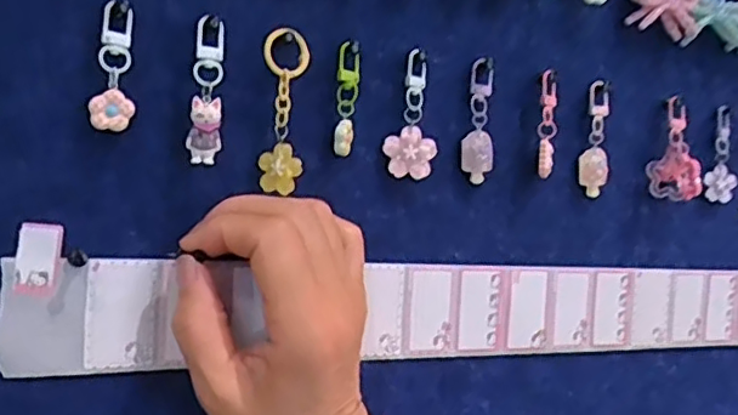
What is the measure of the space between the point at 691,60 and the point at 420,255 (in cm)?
23.7

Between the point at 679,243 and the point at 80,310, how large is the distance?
369 millimetres

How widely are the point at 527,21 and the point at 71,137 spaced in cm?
26.4

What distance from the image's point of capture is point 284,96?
0.342 metres

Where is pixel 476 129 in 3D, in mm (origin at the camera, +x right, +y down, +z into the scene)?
(60, -44, 398)

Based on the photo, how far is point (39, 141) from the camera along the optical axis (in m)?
0.306

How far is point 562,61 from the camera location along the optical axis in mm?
427

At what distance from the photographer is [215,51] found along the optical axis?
0.327m

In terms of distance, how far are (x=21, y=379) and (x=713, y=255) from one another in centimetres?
42.3

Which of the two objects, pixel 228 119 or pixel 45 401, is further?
pixel 228 119

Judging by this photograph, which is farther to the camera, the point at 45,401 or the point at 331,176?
the point at 331,176

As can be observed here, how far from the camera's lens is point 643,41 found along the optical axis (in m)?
0.447

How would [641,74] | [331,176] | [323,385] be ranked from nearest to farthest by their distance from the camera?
[323,385]
[331,176]
[641,74]

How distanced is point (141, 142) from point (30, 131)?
0.046m

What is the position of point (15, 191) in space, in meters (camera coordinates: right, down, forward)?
(-0.152, -0.007, 0.303)

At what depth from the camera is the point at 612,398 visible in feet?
1.468

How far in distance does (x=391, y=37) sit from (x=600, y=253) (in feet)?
0.617

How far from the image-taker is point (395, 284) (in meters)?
0.381

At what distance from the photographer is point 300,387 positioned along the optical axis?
294mm

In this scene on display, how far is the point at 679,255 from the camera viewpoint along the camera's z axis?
0.468m

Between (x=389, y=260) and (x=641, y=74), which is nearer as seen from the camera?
(x=389, y=260)

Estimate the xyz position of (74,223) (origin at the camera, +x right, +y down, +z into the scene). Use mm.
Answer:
(-131, 7, 315)

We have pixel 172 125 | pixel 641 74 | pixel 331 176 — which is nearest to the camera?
pixel 172 125
